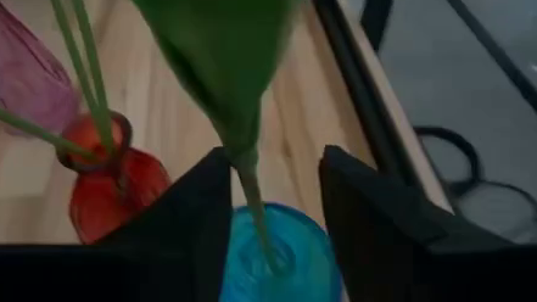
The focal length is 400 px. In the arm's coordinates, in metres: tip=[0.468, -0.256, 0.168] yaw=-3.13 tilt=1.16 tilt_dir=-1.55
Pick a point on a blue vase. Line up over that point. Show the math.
Blue vase: at (285, 262)
Spot straight below the gripper: (279, 162)
Error right in the image ≈ 0.006 m
Error up in the image ≈ 0.006 m (measured in the arm's xy plane; from this camera angle, the point appears below the landing spot)
Image right, in the arm's axes = (cos(yaw), sin(yaw)) = (cos(-3.13), sin(-3.13)) = (-1.000, -0.012)
Image up, in the arm's axes = (-sin(yaw), cos(yaw)) = (0.012, -1.000)
Move = error right × image right + error up × image up = 0.006 × (-1.000, -0.012) + 0.006 × (0.012, -1.000) = (-0.006, -0.006) m
Goal = tip + move = (0.468, -0.256) + (-0.006, -0.006) = (0.462, -0.262) m
Distance to move = √((-0.006)² + (-0.006)²) = 0.008 m
Lined up before the move (within 0.02 m)? 0.008 < 0.02, so yes
